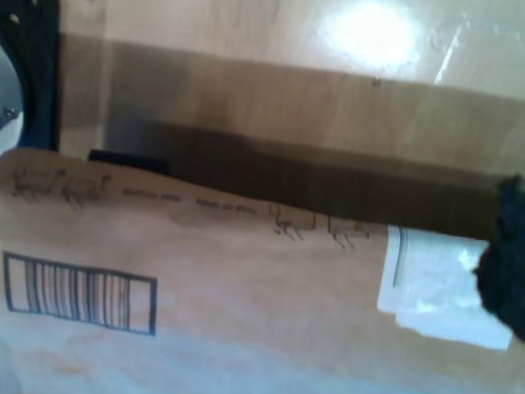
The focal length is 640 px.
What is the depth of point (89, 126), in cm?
38.0
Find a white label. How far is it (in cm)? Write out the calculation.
Location: (436, 283)
Endpoints: (441, 339), (458, 237)
Apparent span = sqrt((458 - 441)**2 + (339 - 237)**2) = 103 px
Physical span ~ 4.6 cm
Distance from the camera = focal length * physical span / apparent span = 640 * 4.6 / 103 = 28.6 cm
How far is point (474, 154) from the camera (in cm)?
33.6
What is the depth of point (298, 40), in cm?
32.2
